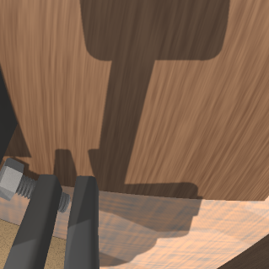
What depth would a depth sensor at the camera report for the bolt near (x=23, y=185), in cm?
13.6 centimetres, roughly.

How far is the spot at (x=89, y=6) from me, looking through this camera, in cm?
Looks like 8.5 centimetres.

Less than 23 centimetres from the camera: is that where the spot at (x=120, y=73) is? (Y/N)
Y

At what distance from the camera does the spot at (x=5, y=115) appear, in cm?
Estimated at 10.9 centimetres.

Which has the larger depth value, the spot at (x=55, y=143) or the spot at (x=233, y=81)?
The more distant is the spot at (x=55, y=143).

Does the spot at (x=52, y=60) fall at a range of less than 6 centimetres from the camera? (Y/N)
N

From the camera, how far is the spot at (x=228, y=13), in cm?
8.5 centimetres.

